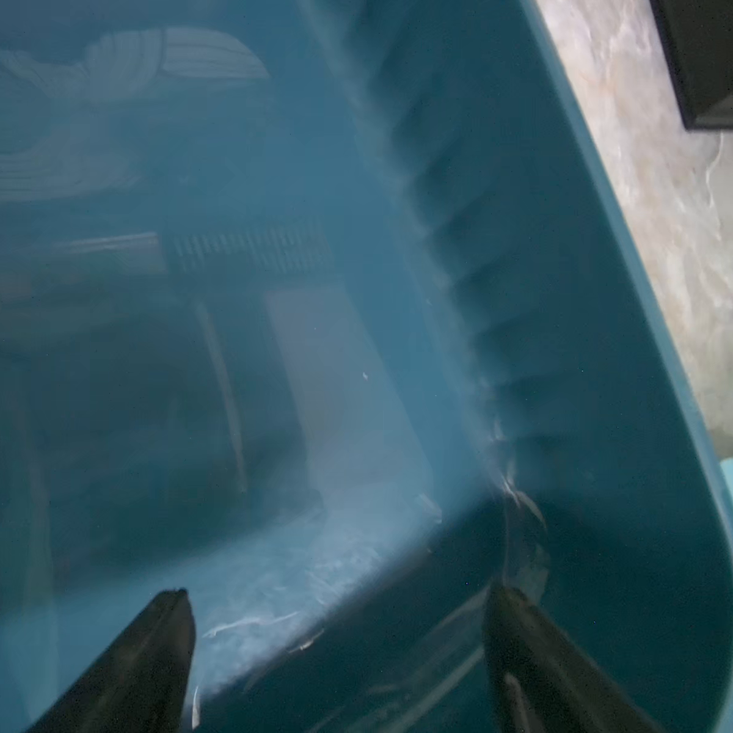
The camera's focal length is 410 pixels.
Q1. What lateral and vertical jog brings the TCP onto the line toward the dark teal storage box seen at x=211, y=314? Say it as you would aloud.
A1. Left: forty-four millimetres; up: forty millimetres

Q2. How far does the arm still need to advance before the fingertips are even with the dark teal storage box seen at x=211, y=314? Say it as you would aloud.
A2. Seventy-three millimetres

